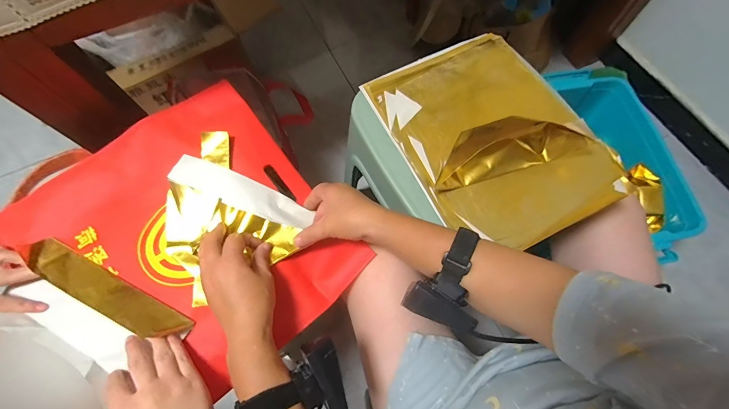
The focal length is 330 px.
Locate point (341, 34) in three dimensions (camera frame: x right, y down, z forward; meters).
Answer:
(-0.106, -0.785, 1.513)

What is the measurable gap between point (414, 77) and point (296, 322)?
0.386m

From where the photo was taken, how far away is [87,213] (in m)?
0.434

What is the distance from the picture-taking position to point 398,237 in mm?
348

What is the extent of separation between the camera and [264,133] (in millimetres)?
488

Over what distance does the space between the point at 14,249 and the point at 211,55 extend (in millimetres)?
709

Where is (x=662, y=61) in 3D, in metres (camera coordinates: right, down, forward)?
(0.841, -0.405, 0.927)

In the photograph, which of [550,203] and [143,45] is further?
[143,45]

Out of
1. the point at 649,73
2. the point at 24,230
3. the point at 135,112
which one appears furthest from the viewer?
the point at 649,73

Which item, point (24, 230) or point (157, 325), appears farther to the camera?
point (24, 230)

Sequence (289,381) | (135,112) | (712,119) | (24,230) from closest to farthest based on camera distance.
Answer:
(289,381) < (24,230) < (135,112) < (712,119)

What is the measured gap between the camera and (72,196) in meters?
0.436

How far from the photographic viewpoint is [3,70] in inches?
14.70

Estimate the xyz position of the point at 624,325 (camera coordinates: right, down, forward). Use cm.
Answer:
(19.4, 9.0, 24.5)

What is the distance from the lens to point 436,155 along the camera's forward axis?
455 millimetres

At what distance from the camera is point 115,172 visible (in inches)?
17.68

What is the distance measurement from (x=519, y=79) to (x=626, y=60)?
88.4 cm

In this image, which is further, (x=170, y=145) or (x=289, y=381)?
(x=170, y=145)

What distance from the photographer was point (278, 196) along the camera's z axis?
17.73 inches

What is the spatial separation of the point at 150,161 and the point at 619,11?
132.0 cm

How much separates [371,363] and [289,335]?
0.118 meters

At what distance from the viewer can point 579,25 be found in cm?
109.5

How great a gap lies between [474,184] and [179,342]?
0.397 metres
